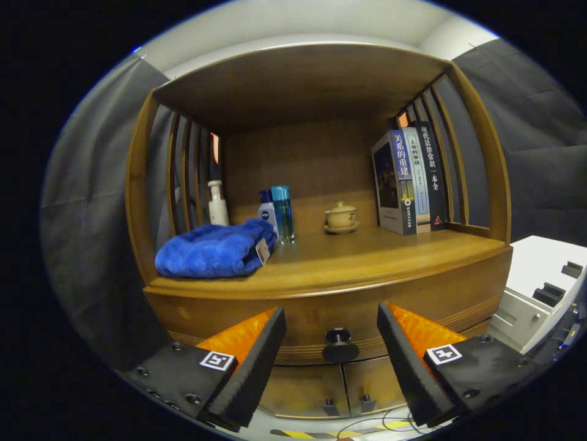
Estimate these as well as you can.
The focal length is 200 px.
Pixel x=255, y=97 has a depth from the camera of 37 cm.
The estimated depth of the lidded tea cup near x=342, y=217 from the camera is 46 cm.
Looking through the camera, pixel x=488, y=176 is about 19 cm away.
Straight-line distance, the lidded tea cup near x=342, y=217 to the white pump bottle near x=216, y=205: 31 cm.
